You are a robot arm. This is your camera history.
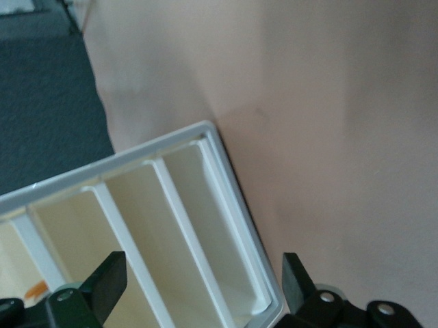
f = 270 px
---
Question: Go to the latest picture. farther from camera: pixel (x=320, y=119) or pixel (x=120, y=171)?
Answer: Pixel (x=120, y=171)

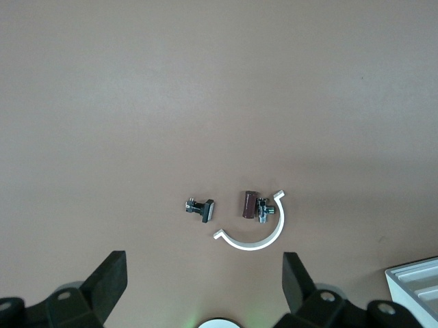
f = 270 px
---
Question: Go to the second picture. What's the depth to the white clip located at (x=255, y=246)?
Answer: 0.643 meters

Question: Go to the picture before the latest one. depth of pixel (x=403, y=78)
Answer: 0.175 meters

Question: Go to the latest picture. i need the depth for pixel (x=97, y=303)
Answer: 0.116 meters

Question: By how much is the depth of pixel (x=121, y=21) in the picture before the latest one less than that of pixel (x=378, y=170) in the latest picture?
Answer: 0.181 meters

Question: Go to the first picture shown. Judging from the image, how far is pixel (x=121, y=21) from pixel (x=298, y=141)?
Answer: 0.364 meters

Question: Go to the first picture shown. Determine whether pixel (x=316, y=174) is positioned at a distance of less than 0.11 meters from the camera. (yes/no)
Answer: No

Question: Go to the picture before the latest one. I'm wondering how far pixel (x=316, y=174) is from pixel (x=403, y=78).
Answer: 0.108 meters

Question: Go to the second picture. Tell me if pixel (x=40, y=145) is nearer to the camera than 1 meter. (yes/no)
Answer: Yes

